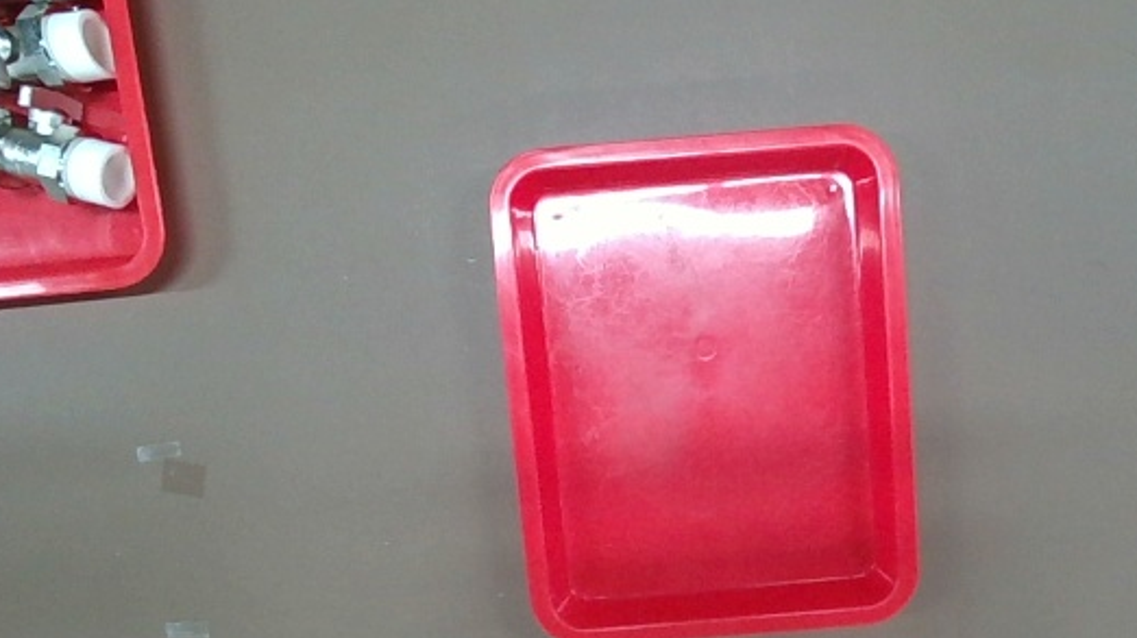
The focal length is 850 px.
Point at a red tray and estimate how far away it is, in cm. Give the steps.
Location: (704, 288)
Opposite edges: (690, 139), (730, 632)
Size in pixels = √((730 - 690)² + (632 - 139)²) = 495 px
True size ≈ 32.6 cm
Distance from the camera = focal length · true size / size in pixels = 850 · 32.6 / 495 = 56.0 cm
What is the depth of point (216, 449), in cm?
58.9
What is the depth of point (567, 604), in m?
0.59
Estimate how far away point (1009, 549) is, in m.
0.59
